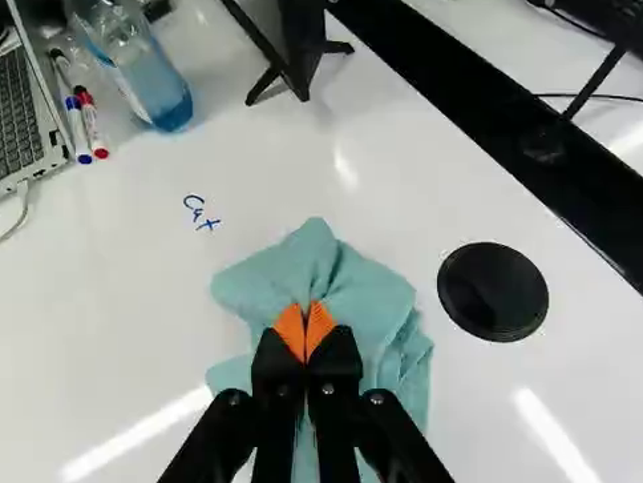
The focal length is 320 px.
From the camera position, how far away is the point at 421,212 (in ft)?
1.05

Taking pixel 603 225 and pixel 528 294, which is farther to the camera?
pixel 603 225

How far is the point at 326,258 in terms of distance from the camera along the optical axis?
0.700ft

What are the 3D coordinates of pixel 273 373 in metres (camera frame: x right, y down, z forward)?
(-0.020, 0.053, 0.123)

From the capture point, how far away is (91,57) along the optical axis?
474 mm

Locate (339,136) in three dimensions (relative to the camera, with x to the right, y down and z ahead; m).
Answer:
(0.020, -0.119, 0.373)

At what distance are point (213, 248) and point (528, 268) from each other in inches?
11.65

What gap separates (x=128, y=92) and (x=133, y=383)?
1.001ft

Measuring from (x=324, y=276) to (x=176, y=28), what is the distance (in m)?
0.51

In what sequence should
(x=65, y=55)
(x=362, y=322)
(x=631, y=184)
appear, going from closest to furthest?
(x=362, y=322) < (x=631, y=184) < (x=65, y=55)

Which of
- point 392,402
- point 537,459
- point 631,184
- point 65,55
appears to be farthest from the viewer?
point 65,55

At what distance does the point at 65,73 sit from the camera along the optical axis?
454mm

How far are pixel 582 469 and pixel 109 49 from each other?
1.730 ft

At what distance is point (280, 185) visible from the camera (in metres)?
0.35

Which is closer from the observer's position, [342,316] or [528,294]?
[342,316]

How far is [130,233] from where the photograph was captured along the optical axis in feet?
1.11

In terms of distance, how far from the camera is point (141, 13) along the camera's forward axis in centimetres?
31.4

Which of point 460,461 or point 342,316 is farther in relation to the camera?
point 460,461

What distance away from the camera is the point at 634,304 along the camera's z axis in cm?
26.6

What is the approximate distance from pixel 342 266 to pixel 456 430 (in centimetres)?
15.4

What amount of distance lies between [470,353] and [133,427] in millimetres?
292

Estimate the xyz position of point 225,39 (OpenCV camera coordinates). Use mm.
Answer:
(-140, -291, 469)

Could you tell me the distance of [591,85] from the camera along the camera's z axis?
0.980 ft
